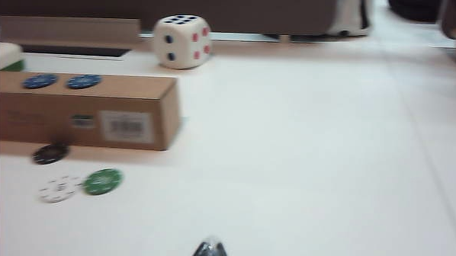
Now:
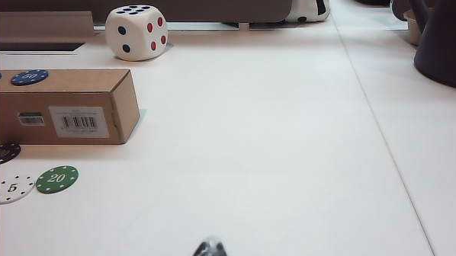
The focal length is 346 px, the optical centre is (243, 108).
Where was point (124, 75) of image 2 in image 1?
[172, 83]
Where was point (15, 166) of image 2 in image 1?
[64, 166]
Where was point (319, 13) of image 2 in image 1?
[362, 27]
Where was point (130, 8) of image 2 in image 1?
[177, 18]
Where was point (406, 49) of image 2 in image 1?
[454, 69]
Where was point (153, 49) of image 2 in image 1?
[196, 58]
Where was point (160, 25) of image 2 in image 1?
[205, 35]
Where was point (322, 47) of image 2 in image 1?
[364, 62]
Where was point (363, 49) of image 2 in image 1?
[408, 66]
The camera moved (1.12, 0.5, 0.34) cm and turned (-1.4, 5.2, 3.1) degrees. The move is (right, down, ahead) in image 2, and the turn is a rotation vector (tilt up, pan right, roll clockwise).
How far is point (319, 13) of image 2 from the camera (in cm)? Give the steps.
Same point in image 1: (362, 27)
Lens distortion: small
Without the rotation = (362, 27) rotated by (1.4, -5.2, -3.1) degrees = (324, 15)
Shift in x = 324 - 319 = 5 px, too small to triangulate
Estimated depth ≈ 78.1 cm
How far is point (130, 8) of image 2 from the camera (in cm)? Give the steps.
Same point in image 1: (177, 18)
Lens distortion: small
Without the rotation = (177, 18) rotated by (1.4, -5.2, -3.1) degrees = (138, 11)
Shift in x = 138 - 130 = 8 px, too small to triangulate
Estimated depth ≈ 62.0 cm
